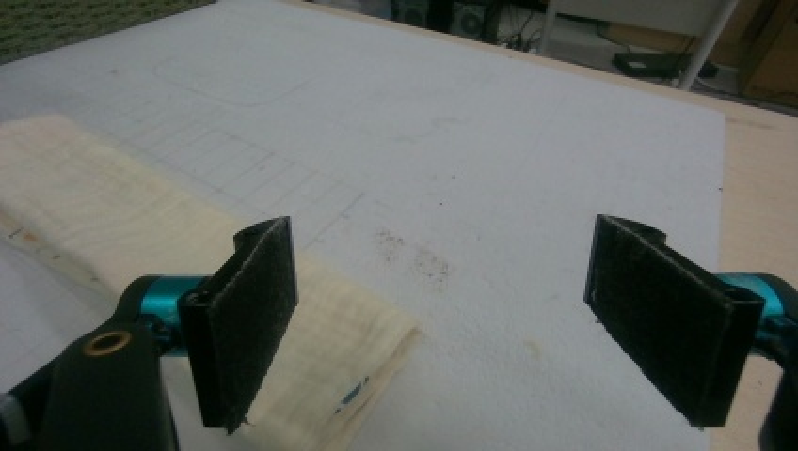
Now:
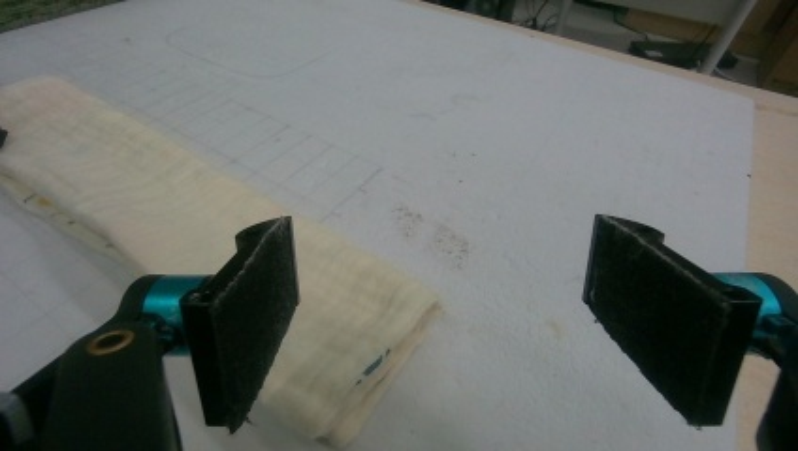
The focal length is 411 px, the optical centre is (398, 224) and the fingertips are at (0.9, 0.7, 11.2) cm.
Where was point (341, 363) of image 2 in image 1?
[321, 392]
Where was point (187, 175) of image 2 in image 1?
[172, 207]
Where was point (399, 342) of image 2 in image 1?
[379, 369]
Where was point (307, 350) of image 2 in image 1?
[288, 380]
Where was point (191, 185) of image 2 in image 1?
[176, 216]
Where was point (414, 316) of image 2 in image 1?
[394, 342]
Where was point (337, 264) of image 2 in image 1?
[319, 291]
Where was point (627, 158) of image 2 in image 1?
[604, 175]
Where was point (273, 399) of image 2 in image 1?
[254, 430]
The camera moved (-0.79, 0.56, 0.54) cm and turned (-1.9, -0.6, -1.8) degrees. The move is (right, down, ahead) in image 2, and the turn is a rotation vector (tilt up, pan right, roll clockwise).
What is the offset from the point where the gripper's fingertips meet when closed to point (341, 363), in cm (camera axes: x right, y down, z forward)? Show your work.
Match in image 1: (321, 392)
Lens distortion: small
With the camera's turn undone = (321, 392) rotated by (1.9, 0.6, 1.8) degrees = (321, 374)
Shift in x = 321 - 341 = -20 px
Pixels from centre = 321 - 398 = -77 px
Depth = (focal length * move right - pixels from centre * move ahead) / shift = (411 * (-0.79) - (-77) * 0.54) / (-20) = (-324.69 - (-41.58)) / (-20) = -283.11 / (-20) = 14.2 cm
Right of the camera = (x - centre x) * depth / focal length = (341 - 398) * 14.2 / 411 = -2.0 cm
Down from the camera = (y - centre y) * depth / focal length = (363 - 224) * 14.2 / 411 = 4.8 cm
From the fingertips = (right, down, depth) - fingertips = (-2.0, 4.8, 14.2) - (0.9, 0.7, 11.2) = (-2.9, 4.1, 3.0) cm
Between the fingers? no
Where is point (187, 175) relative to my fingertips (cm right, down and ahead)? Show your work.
Match in image 1: (172, 207)
Lens distortion: small
With the camera's turn undone = (172, 207) rotated by (1.9, 0.6, 1.8) degrees = (178, 186)
Shift in y = 186 - 175 = 11 px
Pixels from centre = 186 - 224 = -38 px
Depth = (focal length * move down - pixels from centre * move ahead) / shift = (411 * 0.56 - (-38) * 0.54) / 11 = (230.16 - (-20.52)) / 11 = 250.68 / 11 = 22.8 cm
Right of the camera = (x - centre x) * depth / focal length = (187 - 398) * 22.8 / 411 = -11.7 cm
Down from the camera = (y - centre y) * depth / focal length = (175 - 224) * 22.8 / 411 = -2.7 cm
From the fingertips = (right, down, depth) - fingertips = (-11.7, -2.7, 22.8) - (0.9, 0.7, 11.2) = (-12.6, -3.4, 11.6) cm
Between the fingers? no
